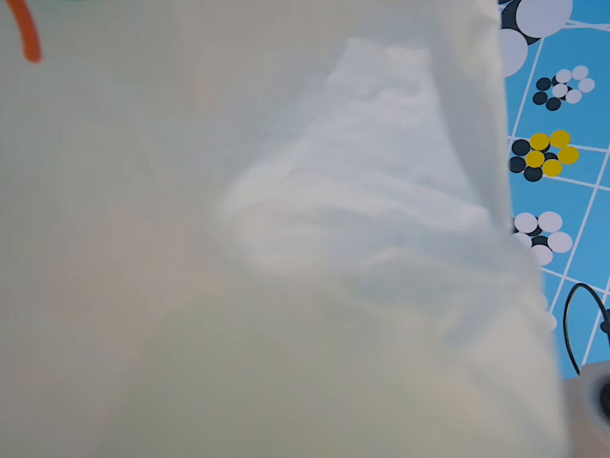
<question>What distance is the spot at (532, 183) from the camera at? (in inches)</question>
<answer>27.5 inches</answer>
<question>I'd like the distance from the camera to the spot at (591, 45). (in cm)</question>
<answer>61.4 centimeters</answer>
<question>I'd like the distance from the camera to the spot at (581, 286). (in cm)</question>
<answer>70.2 centimeters</answer>
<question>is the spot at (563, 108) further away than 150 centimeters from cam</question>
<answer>no</answer>
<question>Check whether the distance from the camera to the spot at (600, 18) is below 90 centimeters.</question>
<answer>yes</answer>
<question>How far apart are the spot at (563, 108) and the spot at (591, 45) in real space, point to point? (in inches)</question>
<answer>3.8 inches</answer>
